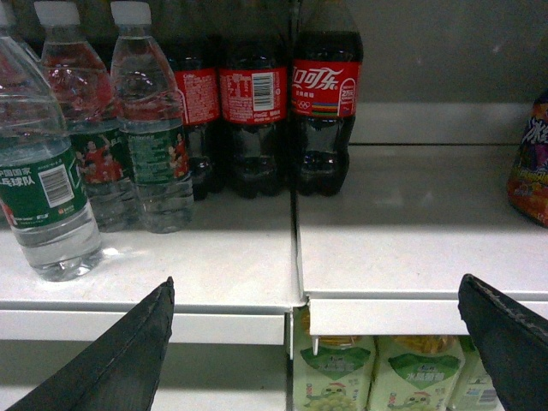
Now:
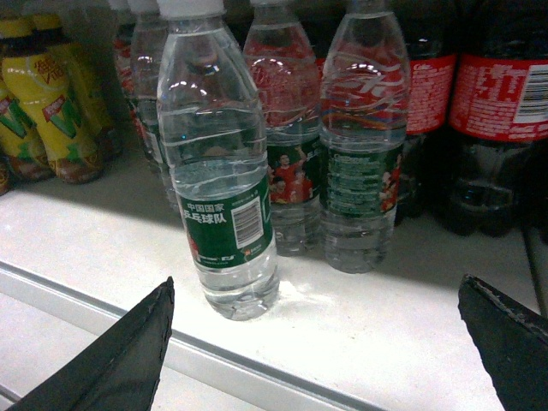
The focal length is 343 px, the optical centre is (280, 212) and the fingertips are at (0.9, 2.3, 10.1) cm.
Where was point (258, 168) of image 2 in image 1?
[60, 142]
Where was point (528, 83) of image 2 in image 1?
[254, 84]
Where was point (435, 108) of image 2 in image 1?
[207, 105]
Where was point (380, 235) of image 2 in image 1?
[181, 199]
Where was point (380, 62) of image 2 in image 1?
[148, 69]
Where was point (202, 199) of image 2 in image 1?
[9, 164]
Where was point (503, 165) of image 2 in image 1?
[262, 142]
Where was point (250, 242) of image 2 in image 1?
[62, 202]
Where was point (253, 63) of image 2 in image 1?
[50, 73]
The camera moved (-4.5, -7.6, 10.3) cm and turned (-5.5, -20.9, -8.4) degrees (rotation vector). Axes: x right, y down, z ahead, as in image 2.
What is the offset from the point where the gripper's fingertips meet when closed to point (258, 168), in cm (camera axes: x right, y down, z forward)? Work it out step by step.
Same point in image 1: (60, 142)
Lens distortion: small
Corrected for the turn = (60, 142) rotated by (5.5, 20.9, 8.4) degrees = (218, 99)
Disparity in y = 99 - 168 = -69 px
Pixels from centre = 99 - 212 = -113 px
Depth = (focal length × move down - pixels from centre × move ahead) / disparity = (343 × (-7.6) - (-113) × 10.3) / (-69) = (-2606.8 - (-1163.9)) / (-69) = -1442.9 / (-69) = 20.9 cm
Right of the camera = (x - centre x) × depth / focal length = (258 - 280) × 20.9 / 343 = -1.3 cm
Down from the camera = (y - centre y) × depth / focal length = (168 - 212) × 20.9 / 343 = -2.7 cm
Offset = (right, down, depth) - fingertips = (-1.3, -2.7, 20.9) - (0.9, 2.3, 10.1) = (-2.2, -5.0, 10.8) cm
Would the fingertips close on that exact spot? no
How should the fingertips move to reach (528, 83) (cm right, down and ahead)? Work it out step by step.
Same point in image 1: (254, 84)
Lens distortion: small
Corrected for the turn = (254, 84) rotated by (5.5, 20.9, 8.4) degrees = (407, 44)
Disparity in x = 407 - 528 = -121 px
Pixels from centre = 407 - 280 = 127 px
Depth = (focal length × move right - pixels from centre × move ahead) / disparity = (343 × (-4.5) - 127 × 10.3) / (-121) = (-1543.5 - 1308.1) / (-121) = -2851.6 / (-121) = 23.6 cm
Right of the camera ≈ 17.2 cm
Down from the camera ≈ -9.0 cm
Offset = (right, down, depth) - fingertips = (17.2, -9.0, 23.6) - (0.9, 2.3, 10.1) = (16.3, -11.3, 13.5) cm
Would the fingertips close on that exact spot? no
